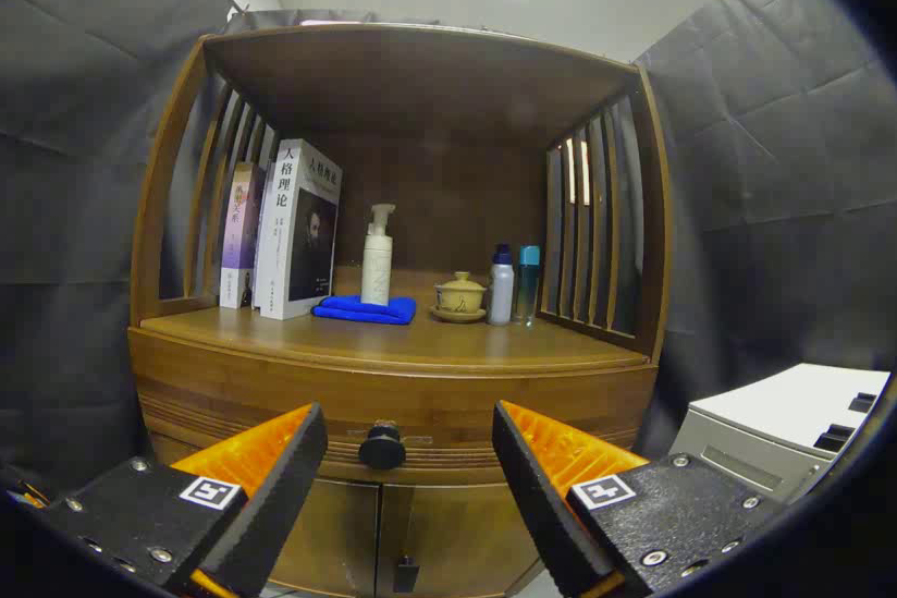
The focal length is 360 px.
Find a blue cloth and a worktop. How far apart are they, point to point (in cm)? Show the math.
Blue cloth: at (364, 309), depth ≈ 58.1 cm
Worktop: at (398, 343), depth ≈ 42.5 cm
Offset in the image plane ≈ 6.5 cm
Depth offset = 58.1 - 42.5 = 15.6 cm
Total distance = sqrt(offset in the image plane^2 + depth offset^2) = sqrt(6.5^2 + 15.6^2) = 16.9 cm
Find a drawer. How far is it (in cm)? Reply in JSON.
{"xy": [398, 406], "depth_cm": 33.0}
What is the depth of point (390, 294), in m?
0.753
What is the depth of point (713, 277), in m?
0.831
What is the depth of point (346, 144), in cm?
75.8
